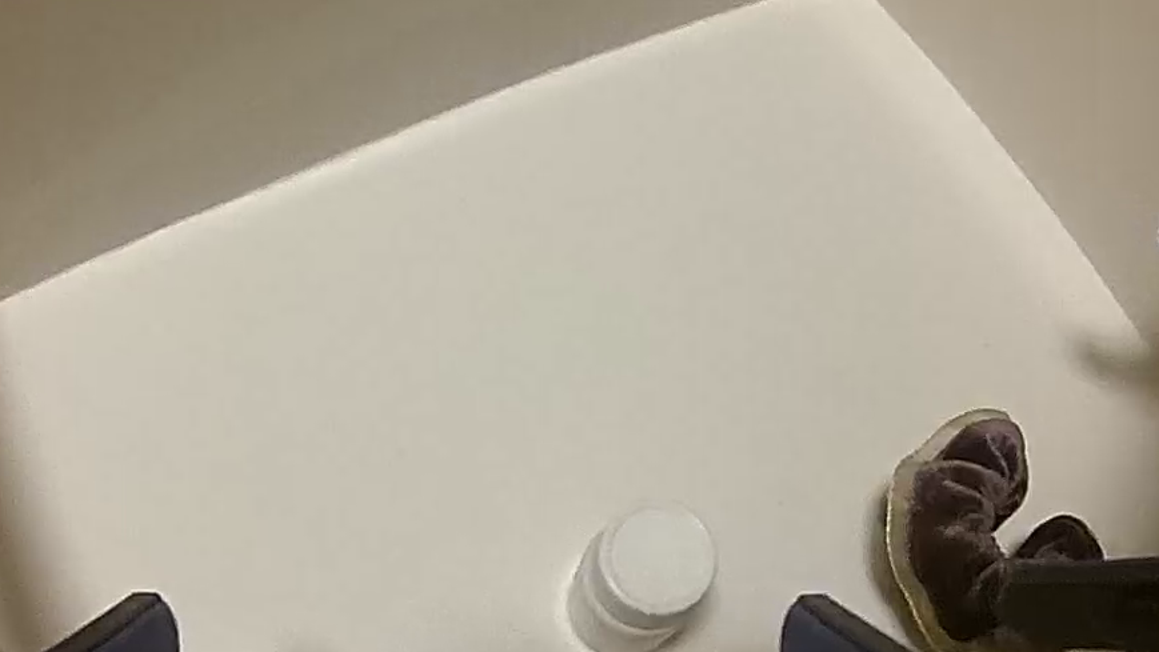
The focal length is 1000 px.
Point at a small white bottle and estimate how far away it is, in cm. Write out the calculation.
Pixel: (644, 572)
Opposite edges: (592, 540), (688, 621)
Size in pixels = √((688 - 592)² + (621 - 540)²) = 126 px
Physical size ≈ 2.6 cm
Depth = focal length · physical size / size in pixels = 1000 · 2.6 / 126 = 20.6 cm
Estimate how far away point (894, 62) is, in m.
0.310
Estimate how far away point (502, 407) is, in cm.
26.1
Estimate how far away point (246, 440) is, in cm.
25.5
